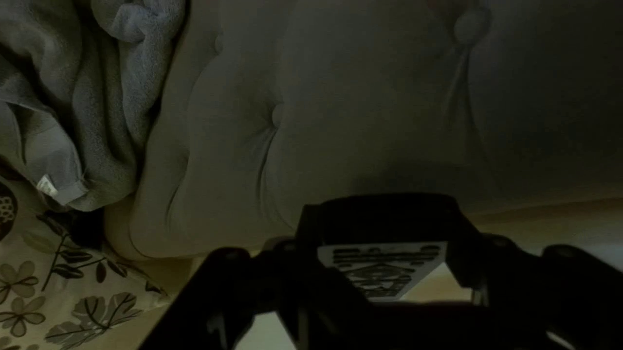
Give the depth of the tufted backrest seen at 340,112 relative to the camera. I need it in m. 0.233
Give the depth of the point at 441,45 relative to the camera. I need it in m. 0.190
Give the depth of the remote seen at 379,218 relative to the camera. I need it in m. 0.148
Give the depth of the point at 250,208 relative to the camera. I need it in m. 0.304
Give the depth of the grey blanket seen at 121,83 relative to the camera. I need it in m. 0.455
Give the depth of the point at 200,193 relative to the camera. I need it in m. 0.360
In this photo, does the point at 463,121 lie less than 0.1 m from the point the shot was taken from? no
